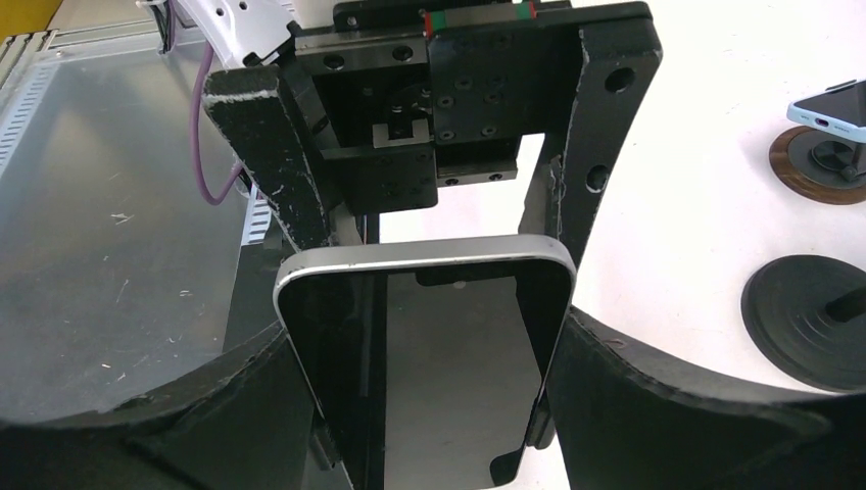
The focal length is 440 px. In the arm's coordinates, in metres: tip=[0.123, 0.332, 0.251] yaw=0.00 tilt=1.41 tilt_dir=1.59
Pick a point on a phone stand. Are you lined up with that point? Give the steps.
Phone stand: pixel (804, 295)
Spot straight below the gripper: (463, 418)
Gap right in the picture ≈ 0.280 m
Gap up in the picture ≈ 0.086 m
Picture right, in the arm's axes = (cos(yaw), sin(yaw)) = (cos(0.00), sin(0.00)) = (1.000, 0.000)
Picture up, in the arm's axes = (-sin(yaw), cos(yaw)) = (0.000, 1.000)
Move = gap right * picture right + gap up * picture up = 0.280 * (1.000, 0.000) + 0.086 * (0.000, 1.000) = (0.280, 0.086) m
New position = tip + move = (0.123, 0.332) + (0.280, 0.086) = (0.403, 0.418) m
Length of the move = sqrt(0.280^2 + 0.086^2) = 0.293 m
Lined up (within 0.02 m)? 0.293 >= 0.02, so no
